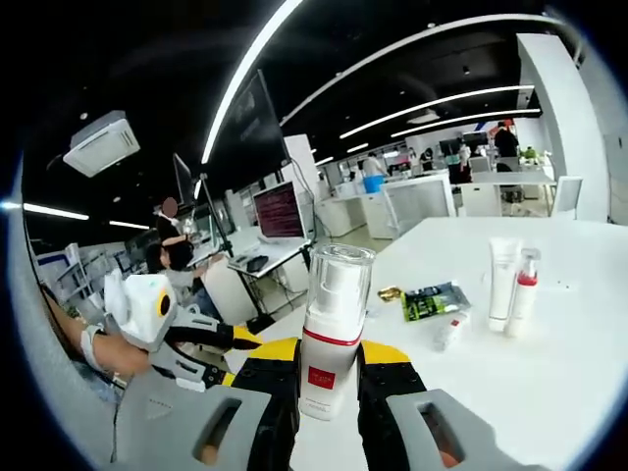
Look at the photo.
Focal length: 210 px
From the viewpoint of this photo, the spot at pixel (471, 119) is 384.6 centimeters away.
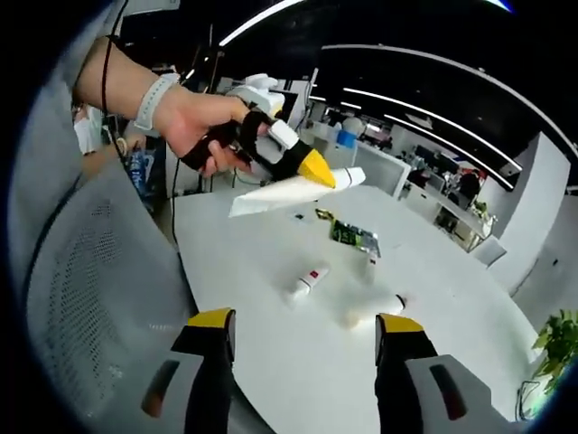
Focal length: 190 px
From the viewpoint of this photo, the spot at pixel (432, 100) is 285.5 centimeters away.
